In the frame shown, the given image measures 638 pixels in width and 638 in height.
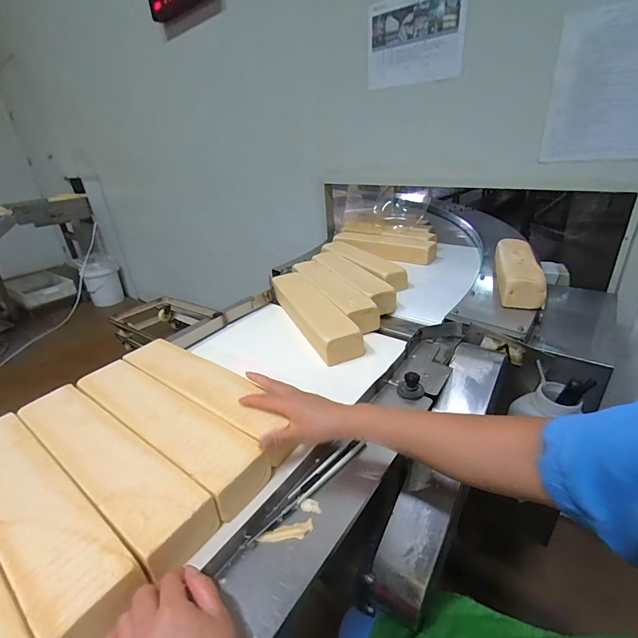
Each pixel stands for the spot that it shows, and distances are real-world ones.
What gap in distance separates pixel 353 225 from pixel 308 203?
0.227 metres

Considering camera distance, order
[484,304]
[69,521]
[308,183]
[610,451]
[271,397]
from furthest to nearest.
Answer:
[308,183]
[484,304]
[271,397]
[69,521]
[610,451]

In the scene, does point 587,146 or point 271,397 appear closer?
point 271,397

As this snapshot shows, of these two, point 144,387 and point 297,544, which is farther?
point 144,387

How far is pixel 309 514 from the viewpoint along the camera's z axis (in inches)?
15.46

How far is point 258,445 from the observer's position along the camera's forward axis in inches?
16.39

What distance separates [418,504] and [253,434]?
271 mm

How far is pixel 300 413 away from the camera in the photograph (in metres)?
0.436

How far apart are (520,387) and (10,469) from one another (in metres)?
0.770

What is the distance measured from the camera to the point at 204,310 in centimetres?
256.3

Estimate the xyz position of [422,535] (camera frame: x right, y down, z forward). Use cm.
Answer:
(14.5, 30.3, 49.4)

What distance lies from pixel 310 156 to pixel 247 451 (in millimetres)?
1192

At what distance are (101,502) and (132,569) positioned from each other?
0.301ft

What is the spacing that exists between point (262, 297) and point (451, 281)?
0.529 m

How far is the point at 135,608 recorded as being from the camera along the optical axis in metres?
0.294

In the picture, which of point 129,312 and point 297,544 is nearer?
point 297,544

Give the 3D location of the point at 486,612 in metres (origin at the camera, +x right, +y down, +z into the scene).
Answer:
(0.234, 0.408, 0.490)

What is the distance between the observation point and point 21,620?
0.926 ft

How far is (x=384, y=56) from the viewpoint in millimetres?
1023

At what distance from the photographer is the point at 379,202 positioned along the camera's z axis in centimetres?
142.8

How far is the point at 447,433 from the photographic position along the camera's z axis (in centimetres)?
38.7

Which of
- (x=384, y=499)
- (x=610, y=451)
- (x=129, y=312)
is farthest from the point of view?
(x=129, y=312)

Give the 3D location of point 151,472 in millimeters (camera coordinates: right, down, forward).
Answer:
(-190, 173, 398)
